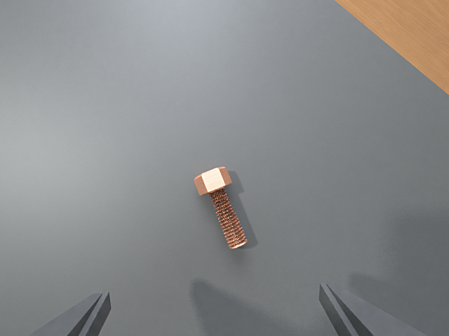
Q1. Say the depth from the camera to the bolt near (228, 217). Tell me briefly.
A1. The camera is 10.6 centimetres from the bolt near (228, 217).

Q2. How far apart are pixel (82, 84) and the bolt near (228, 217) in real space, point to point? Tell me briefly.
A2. I'd say 8.7 centimetres.

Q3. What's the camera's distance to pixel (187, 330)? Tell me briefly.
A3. The depth is 10.8 centimetres.

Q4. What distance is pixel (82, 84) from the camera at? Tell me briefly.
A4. About 11.8 centimetres.

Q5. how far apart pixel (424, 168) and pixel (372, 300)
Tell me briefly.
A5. My estimate is 6.4 centimetres.

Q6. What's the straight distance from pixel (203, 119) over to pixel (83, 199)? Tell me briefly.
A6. Estimated: 6.2 centimetres.

